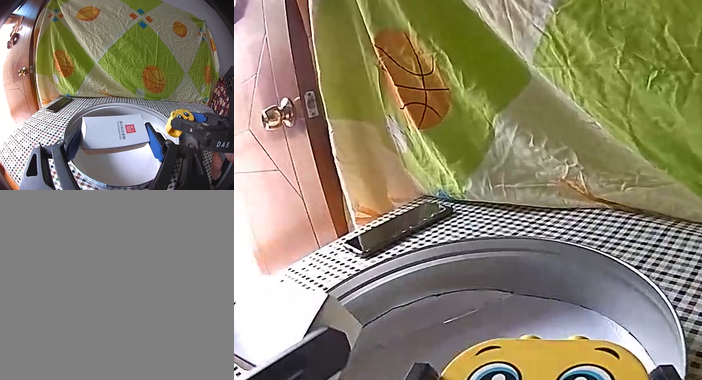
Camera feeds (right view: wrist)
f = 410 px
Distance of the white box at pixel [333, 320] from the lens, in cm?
15.4 cm.
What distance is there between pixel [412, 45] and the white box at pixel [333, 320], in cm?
50.2 cm.
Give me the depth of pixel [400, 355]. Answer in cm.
30.6 cm.
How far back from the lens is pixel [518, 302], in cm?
34.1 cm.
